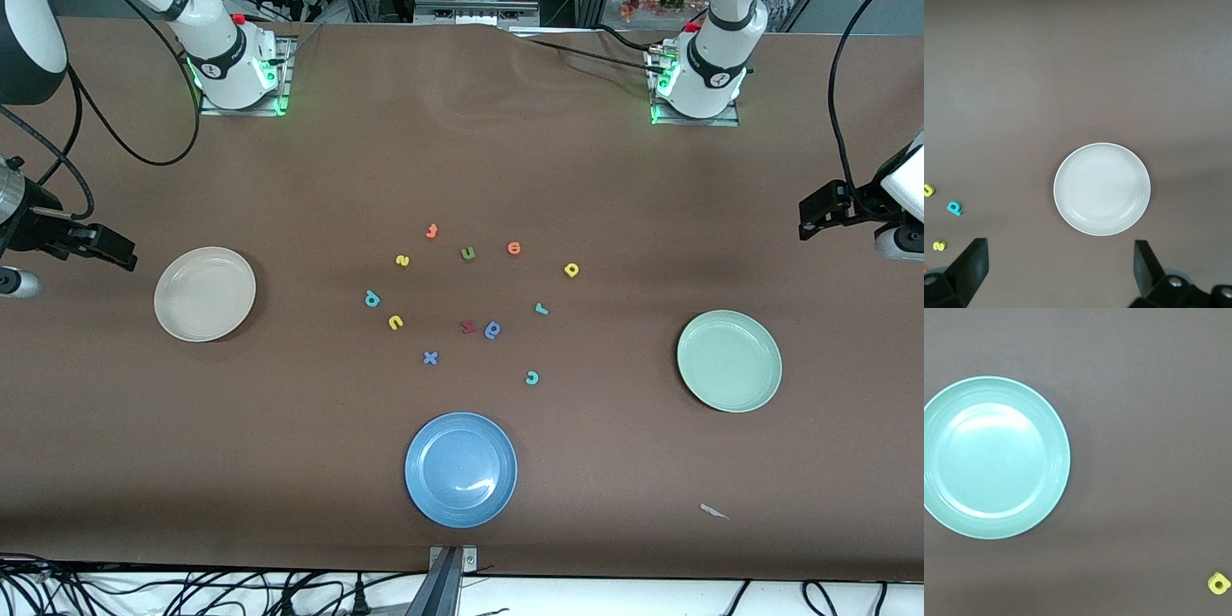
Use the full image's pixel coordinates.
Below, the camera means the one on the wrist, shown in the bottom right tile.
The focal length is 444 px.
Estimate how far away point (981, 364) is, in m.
0.545
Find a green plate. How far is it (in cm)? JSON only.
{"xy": [989, 458], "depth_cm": 55.2}
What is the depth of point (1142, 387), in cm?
54.8
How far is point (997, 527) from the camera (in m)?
0.559
